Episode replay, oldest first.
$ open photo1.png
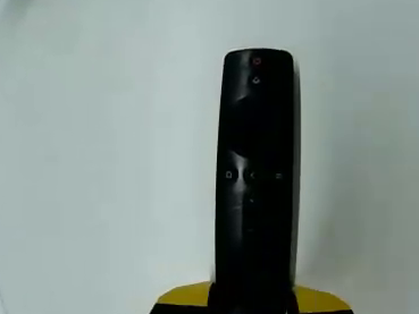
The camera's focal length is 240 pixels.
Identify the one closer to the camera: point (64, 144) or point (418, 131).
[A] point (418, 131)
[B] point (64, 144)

A

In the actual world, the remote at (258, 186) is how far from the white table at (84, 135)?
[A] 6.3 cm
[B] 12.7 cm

B

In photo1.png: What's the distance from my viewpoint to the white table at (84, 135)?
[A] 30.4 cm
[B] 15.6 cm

B

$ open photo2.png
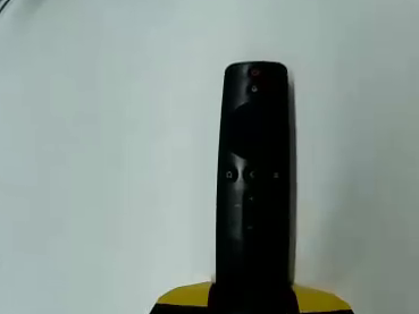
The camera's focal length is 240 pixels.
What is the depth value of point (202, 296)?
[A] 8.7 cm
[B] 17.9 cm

A

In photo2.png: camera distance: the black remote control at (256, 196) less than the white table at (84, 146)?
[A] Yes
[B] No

A

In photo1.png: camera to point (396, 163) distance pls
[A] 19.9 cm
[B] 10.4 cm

B

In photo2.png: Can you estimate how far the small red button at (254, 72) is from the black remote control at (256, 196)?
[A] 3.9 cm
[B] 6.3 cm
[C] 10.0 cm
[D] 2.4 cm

B

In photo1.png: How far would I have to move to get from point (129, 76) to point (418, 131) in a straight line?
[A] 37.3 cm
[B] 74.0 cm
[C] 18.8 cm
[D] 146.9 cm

C

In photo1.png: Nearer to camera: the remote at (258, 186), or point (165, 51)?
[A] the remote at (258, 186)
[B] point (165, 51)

A

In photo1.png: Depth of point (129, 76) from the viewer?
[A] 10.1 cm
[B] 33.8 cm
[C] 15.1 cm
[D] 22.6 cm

C

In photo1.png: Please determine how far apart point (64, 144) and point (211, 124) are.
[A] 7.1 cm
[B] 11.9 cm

B

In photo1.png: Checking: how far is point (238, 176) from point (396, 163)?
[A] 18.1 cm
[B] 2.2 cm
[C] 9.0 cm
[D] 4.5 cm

C

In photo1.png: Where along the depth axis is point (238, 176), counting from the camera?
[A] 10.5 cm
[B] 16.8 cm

A

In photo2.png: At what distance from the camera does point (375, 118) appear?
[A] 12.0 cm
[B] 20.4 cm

A

